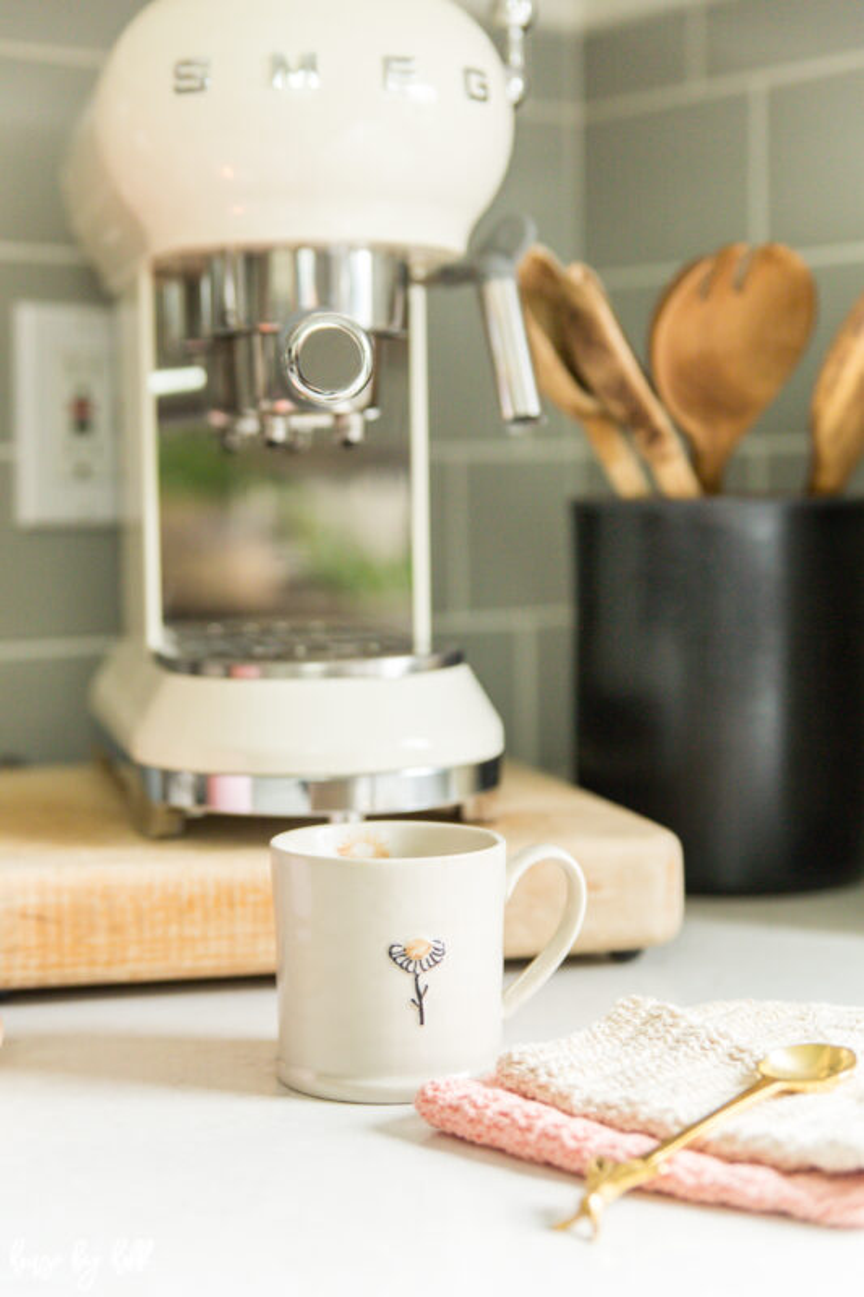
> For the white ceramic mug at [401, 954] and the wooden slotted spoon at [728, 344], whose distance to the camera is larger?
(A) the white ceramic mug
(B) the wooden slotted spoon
B
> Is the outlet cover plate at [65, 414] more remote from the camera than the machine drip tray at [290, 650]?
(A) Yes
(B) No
A
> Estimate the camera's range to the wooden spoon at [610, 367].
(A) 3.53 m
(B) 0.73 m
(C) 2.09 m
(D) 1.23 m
D
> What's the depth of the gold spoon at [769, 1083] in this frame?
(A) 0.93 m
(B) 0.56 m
A
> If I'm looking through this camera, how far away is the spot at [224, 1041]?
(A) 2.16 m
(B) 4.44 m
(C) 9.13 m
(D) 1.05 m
D
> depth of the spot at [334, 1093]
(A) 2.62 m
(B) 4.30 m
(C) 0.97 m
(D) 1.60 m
C
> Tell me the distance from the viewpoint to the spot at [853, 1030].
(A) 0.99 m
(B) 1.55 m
A
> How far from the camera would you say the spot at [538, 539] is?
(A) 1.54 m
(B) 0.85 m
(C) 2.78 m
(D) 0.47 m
A
